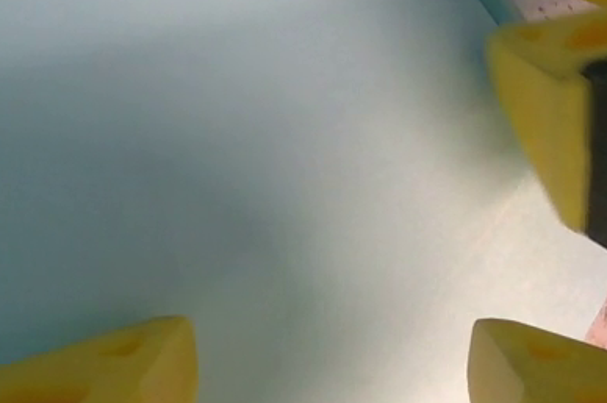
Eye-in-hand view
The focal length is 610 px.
In the plane perpendicular to the gripper's axis, the tool must move to align with the box at (x=183, y=94) by 2.6 cm to the left and 3.0 cm up.
Relative to the camera, the box at (x=183, y=94) sits at a depth of 10.5 cm.
